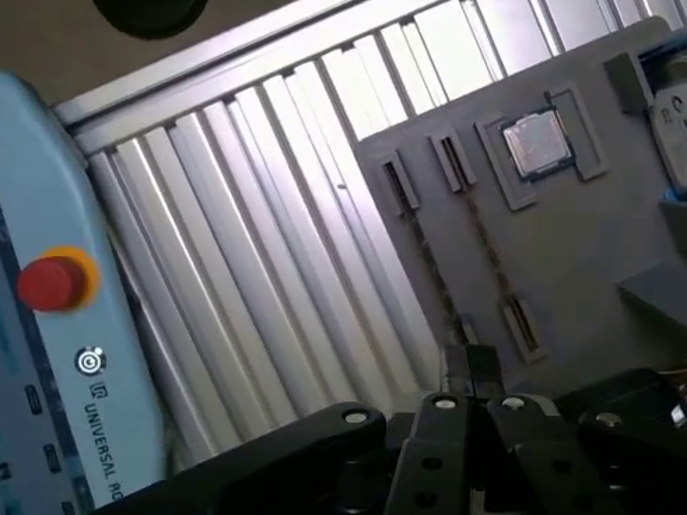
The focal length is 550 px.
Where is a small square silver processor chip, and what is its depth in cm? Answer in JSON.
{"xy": [536, 139], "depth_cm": 32.6}
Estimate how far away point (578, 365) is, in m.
0.345
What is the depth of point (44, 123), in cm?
30.7
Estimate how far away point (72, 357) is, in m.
0.311
